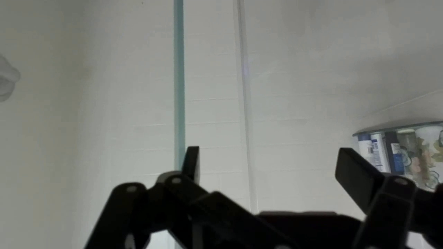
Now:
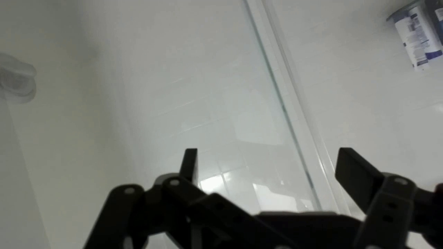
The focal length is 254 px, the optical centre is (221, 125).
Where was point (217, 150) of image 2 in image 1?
hidden
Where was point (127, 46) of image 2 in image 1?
[118, 76]
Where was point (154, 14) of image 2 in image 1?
[154, 58]
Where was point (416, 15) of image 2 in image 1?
[374, 139]
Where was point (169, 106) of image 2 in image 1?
[138, 146]
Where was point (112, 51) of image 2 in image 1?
[103, 77]
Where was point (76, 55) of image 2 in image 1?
[65, 67]
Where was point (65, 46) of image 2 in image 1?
[58, 56]
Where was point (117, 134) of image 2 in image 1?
[75, 156]
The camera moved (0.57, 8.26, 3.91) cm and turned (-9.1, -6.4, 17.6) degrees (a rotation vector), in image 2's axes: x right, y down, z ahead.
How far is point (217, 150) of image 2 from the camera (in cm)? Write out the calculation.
Same point in image 1: hidden, so can't triangulate
Estimated depth ≈ 107.8 cm
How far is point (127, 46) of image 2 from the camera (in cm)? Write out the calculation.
Same point in image 1: (118, 76)
Lens distortion: small
Without the rotation = (118, 76) rotated by (9.1, 6.4, -17.6) degrees = (131, 66)
Parallax in y = 66 - 46 = 20 px
Pixels from centre = 66 - 125 = -59 px
Depth = (focal length · move down - pixels from centre · move ahead) / parallax = (254 · 8.26 - (-59) · 3.91) / 20 = (2098.04 - (-230.69)) / 20 = 2328.73 / 20 = 116.4 cm
